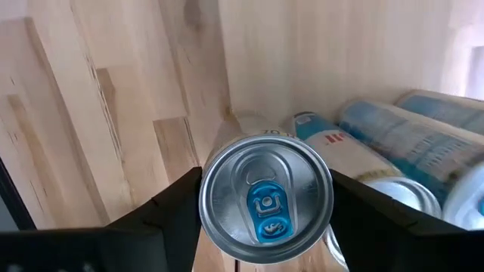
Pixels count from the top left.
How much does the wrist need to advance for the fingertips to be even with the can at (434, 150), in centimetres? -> 2.0 centimetres.
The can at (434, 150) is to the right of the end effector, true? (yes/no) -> Yes.
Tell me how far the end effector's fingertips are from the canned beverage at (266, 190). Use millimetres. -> 20 millimetres.
